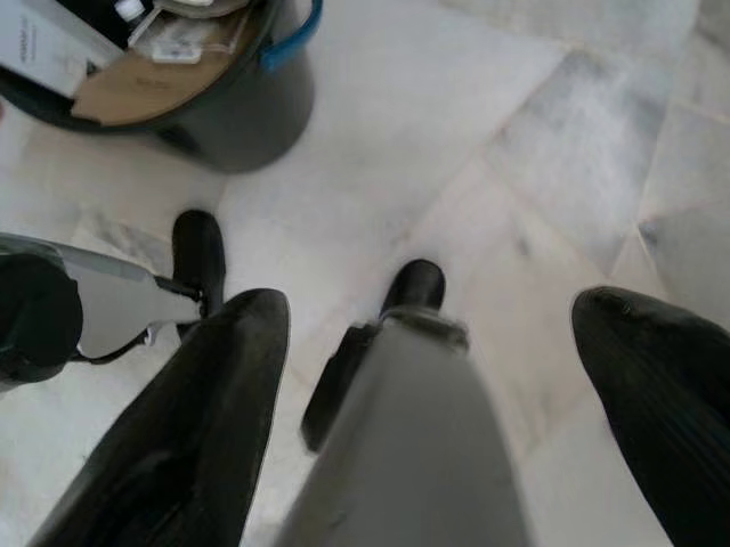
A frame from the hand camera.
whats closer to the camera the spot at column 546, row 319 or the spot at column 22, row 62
the spot at column 22, row 62
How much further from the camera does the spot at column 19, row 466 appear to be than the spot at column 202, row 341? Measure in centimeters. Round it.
65 cm
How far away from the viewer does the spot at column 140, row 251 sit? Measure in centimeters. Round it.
67 cm
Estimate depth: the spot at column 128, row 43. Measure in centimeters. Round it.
48 cm
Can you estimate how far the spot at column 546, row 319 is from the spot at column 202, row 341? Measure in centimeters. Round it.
61 cm
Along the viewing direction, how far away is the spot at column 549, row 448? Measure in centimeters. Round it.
62 cm
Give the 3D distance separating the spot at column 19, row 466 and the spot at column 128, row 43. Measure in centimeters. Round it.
67 cm
